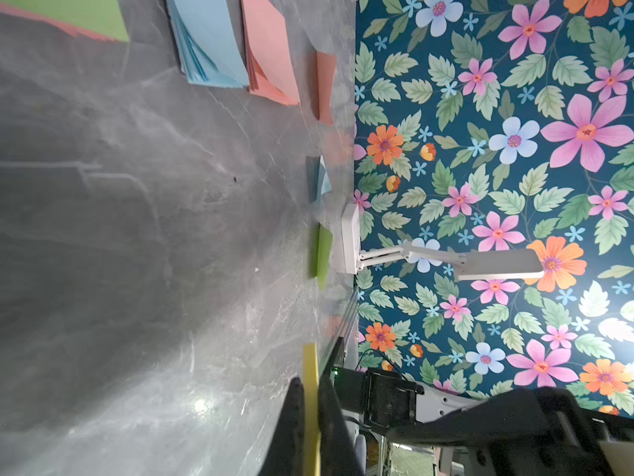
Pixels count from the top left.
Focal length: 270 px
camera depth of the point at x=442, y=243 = 682 millimeters
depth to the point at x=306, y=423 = 71 millimeters
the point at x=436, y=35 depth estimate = 573 millimeters
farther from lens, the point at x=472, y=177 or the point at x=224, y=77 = the point at x=472, y=177
